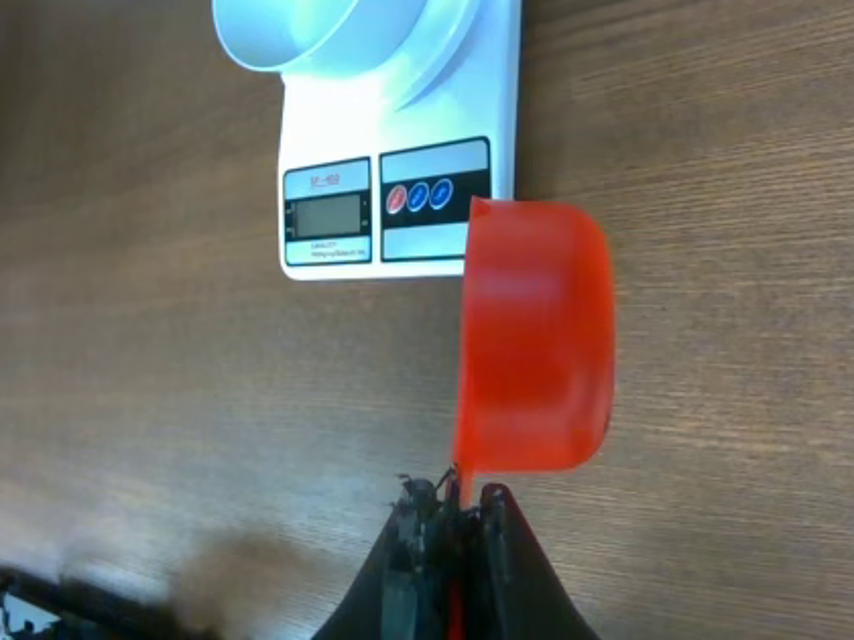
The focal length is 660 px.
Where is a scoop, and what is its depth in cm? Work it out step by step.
Pixel: (535, 407)
Endpoints: (530, 470), (546, 204)
Size in pixels = sqrt((546 - 530)**2 + (470 - 204)**2) = 266 px
True size ~ 4.2 cm
Distance = focal length * true size / size in pixels = 660 * 4.2 / 266 = 10.4 cm
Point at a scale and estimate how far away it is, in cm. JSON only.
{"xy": [399, 64], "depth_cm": 31.7}
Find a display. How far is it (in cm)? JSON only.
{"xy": [326, 214], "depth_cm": 36.3}
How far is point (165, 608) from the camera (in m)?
0.43
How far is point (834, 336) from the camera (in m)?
0.23
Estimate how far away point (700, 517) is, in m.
0.25
